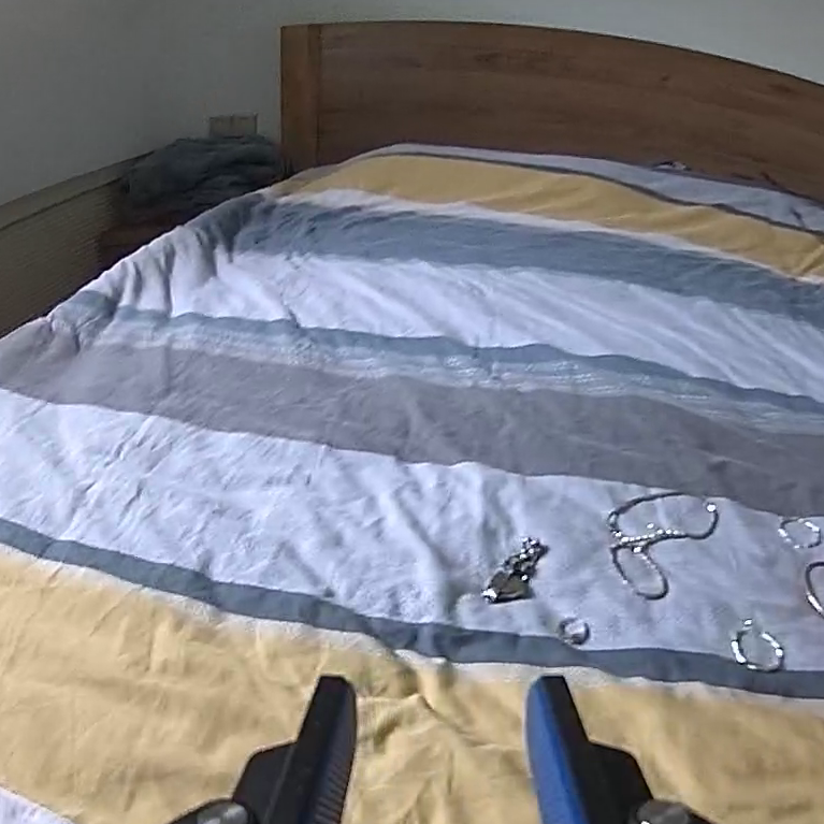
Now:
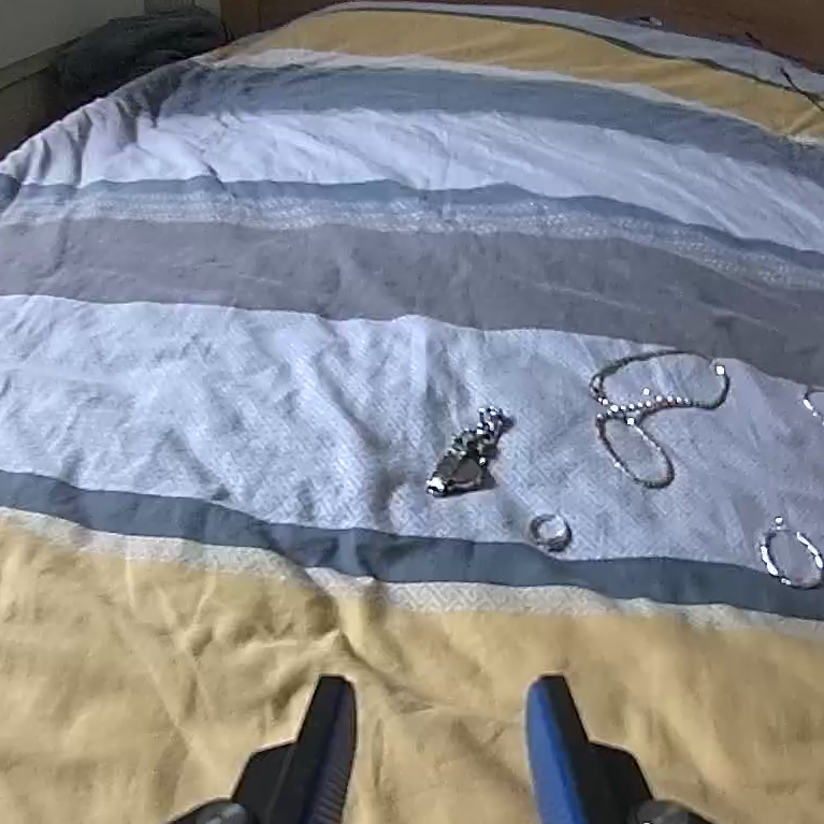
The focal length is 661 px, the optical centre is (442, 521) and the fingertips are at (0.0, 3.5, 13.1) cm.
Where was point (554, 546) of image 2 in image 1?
[576, 640]
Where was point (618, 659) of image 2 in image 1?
[620, 716]
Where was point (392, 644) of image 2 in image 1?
[459, 703]
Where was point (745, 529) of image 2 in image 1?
[720, 628]
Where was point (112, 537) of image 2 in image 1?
[243, 618]
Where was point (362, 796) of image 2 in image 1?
[439, 799]
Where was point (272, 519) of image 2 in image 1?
[368, 613]
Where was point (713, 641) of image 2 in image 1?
[690, 707]
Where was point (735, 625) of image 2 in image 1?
[707, 696]
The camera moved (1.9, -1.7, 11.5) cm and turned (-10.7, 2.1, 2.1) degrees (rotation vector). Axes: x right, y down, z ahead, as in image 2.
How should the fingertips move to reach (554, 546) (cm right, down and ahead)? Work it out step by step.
In image 1: (576, 640)
Lens distortion: too large to triangulate
Estimated depth ≈ 30.2 cm
Right of the camera = (x − centre x) × depth / focal length = (554 − 442) × 30.2 / 661 = 5.1 cm
Down from the camera = (y − centre y) × depth / focal length = (546 − 521) × 30.2 / 661 = 1.1 cm
From the fingertips = (right, down, depth) − fingertips = (5.1, 1.1, 30.2) − (0.0, 3.5, 13.1) = (5.1, -2.4, 17.1) cm
Between the fingers? no
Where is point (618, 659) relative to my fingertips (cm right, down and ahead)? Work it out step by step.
In image 1: (620, 716)
Lens distortion: too large to triangulate
Estimated depth ≈ 26.5 cm
Right of the camera ≈ 7.3 cm
Down from the camera ≈ 5.7 cm
From the fingertips = (right, down, depth) − fingertips = (7.3, 5.7, 26.5) − (0.0, 3.5, 13.1) = (7.3, 2.2, 13.4) cm
Between the fingers? no
